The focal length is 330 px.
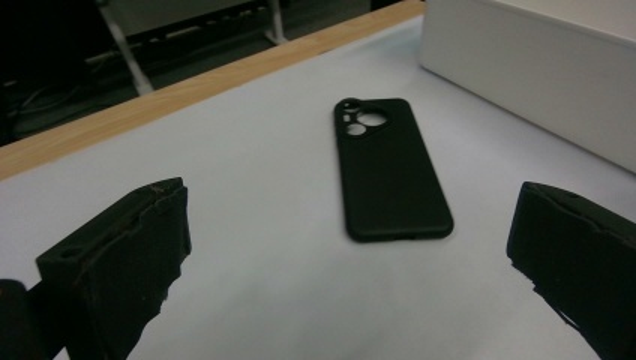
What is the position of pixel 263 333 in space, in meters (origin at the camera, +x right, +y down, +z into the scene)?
(-0.033, 0.092, 0.194)

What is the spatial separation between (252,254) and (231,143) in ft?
0.413

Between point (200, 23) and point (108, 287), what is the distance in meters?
2.223

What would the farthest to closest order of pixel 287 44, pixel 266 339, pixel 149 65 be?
pixel 149 65 → pixel 287 44 → pixel 266 339

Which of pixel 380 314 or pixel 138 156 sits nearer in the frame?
pixel 380 314

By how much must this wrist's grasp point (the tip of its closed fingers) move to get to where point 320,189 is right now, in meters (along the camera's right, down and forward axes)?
(-0.008, 0.000, 0.154)

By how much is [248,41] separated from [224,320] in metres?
1.936

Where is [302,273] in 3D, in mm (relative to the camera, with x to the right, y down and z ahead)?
(-11, 63, 219)

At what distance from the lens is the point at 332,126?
323mm

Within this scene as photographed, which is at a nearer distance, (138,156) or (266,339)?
(266,339)

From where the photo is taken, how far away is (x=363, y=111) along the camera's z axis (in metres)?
0.321

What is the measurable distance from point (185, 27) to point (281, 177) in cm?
203.4

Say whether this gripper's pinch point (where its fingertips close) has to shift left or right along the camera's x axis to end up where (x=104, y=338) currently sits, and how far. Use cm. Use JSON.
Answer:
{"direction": "left", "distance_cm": 4.8}

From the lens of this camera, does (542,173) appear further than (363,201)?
Yes

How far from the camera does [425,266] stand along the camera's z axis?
0.218 m

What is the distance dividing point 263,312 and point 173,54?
6.380 ft

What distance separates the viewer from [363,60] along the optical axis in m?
0.408

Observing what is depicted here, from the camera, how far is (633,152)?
0.823 ft

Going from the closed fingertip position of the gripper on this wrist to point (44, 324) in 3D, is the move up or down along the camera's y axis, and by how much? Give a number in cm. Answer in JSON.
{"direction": "down", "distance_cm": 1.7}

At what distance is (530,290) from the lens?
204mm

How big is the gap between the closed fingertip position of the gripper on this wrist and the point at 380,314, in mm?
116

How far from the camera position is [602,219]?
67 millimetres

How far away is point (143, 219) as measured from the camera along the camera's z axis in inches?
2.74

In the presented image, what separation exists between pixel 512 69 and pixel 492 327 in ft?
0.748

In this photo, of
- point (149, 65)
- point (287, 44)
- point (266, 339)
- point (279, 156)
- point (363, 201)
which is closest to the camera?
point (266, 339)

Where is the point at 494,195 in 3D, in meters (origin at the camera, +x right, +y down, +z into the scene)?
(0.138, 0.012, 0.255)

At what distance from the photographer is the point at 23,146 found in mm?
357
